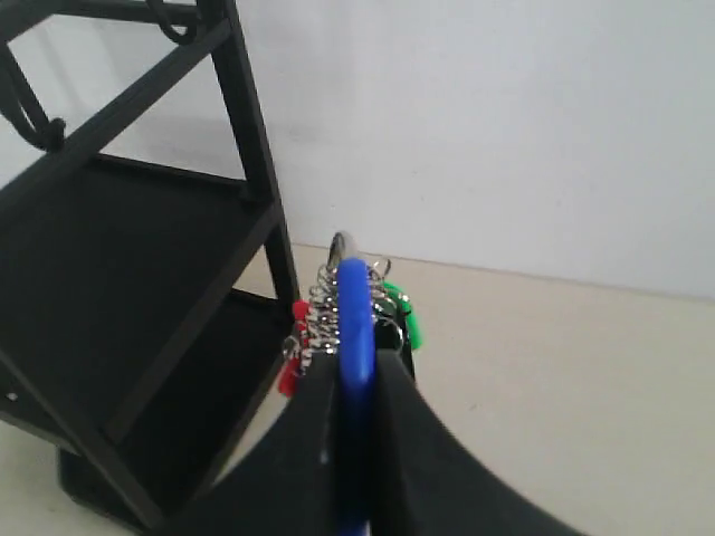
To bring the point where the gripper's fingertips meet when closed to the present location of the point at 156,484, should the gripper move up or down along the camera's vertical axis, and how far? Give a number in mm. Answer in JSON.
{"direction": "down", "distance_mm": 161}

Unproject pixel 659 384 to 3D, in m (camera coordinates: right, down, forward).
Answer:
(0.276, 0.126, 0.506)

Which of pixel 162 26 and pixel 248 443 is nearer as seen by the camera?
pixel 162 26

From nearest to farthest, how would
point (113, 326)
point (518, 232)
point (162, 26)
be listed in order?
1. point (162, 26)
2. point (113, 326)
3. point (518, 232)

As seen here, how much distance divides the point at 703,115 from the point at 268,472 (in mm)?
462

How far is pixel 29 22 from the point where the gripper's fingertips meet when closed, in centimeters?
19.1

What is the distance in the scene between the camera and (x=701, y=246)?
20.06 inches

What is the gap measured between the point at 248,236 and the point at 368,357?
1.049 feet

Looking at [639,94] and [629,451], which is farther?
[629,451]

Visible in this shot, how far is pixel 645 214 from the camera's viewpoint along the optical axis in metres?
0.500

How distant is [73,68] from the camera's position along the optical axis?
0.545 m

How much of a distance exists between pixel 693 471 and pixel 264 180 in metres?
0.416

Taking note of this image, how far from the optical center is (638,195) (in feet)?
1.598

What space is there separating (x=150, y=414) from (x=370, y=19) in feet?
1.276

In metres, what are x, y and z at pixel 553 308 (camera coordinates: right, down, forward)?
(0.205, 0.065, 0.573)

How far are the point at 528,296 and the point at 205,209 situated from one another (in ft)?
1.141

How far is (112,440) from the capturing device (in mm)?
314

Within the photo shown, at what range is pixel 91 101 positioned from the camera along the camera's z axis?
0.570 metres

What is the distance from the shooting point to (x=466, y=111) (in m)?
0.470

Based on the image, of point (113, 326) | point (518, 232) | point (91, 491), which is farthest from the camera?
point (518, 232)

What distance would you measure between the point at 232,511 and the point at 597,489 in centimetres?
46.5

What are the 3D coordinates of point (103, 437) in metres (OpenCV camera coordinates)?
(-0.140, 0.106, 0.308)

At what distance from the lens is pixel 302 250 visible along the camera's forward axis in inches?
25.88

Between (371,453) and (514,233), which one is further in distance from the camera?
(514,233)

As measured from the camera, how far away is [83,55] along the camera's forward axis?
52.9 cm

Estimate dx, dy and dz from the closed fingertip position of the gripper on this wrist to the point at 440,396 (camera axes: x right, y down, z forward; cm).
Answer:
(7.9, 10.8, 39.0)

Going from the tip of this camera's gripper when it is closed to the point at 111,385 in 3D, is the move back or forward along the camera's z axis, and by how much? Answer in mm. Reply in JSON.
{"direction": "forward", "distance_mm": 210}
